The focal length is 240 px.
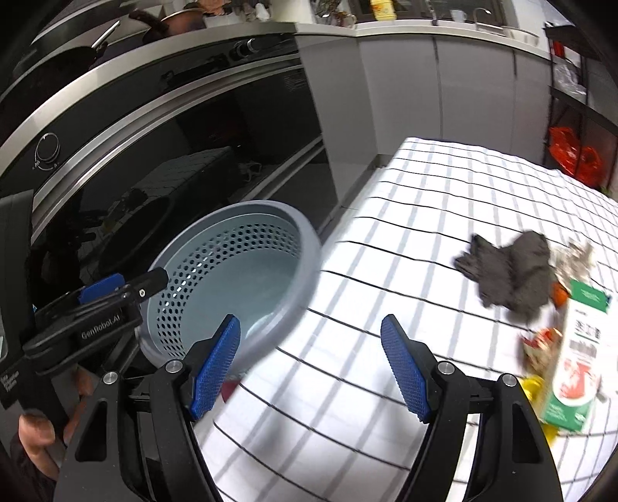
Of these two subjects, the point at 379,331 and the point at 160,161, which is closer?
the point at 379,331

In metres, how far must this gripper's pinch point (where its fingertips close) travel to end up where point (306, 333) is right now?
0.08

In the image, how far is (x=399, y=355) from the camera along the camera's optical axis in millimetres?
79

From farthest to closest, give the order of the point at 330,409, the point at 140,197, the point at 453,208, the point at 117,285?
the point at 140,197 → the point at 453,208 → the point at 117,285 → the point at 330,409

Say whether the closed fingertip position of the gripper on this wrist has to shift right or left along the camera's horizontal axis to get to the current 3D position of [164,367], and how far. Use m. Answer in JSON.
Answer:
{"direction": "left", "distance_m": 0.055}

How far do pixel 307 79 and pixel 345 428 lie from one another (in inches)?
31.31

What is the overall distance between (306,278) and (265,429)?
0.14 meters

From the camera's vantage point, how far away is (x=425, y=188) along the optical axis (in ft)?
1.01

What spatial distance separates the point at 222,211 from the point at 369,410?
33.3 cm

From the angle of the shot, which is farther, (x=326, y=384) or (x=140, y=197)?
(x=140, y=197)

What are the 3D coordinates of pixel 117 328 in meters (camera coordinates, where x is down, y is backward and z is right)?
(0.038, -0.099, -0.111)

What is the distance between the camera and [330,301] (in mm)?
222

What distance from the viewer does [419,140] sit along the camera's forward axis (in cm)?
42.5

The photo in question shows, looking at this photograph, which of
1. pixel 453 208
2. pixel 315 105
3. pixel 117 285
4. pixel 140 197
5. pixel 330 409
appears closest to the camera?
pixel 330 409

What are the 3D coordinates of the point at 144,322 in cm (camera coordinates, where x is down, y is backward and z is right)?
(7.7, -24.8, -21.7)

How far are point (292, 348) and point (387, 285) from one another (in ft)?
0.35

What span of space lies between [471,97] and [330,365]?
1.13m

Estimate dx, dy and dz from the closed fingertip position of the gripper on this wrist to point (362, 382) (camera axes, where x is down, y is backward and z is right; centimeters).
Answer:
(5.6, -3.6, 3.9)

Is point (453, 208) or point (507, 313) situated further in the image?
point (453, 208)

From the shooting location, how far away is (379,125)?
101.5 cm

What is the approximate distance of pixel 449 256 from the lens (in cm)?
22.1

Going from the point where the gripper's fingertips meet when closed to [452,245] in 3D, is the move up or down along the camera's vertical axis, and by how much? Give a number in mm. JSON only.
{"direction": "up", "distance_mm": 57}

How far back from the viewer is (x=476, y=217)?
24.7 cm

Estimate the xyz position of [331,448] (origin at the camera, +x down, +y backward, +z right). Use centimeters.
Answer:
(13.6, -13.5, 1.5)

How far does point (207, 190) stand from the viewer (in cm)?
43.4

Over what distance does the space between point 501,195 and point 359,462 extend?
1.246 feet

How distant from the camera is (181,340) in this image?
31.2 cm
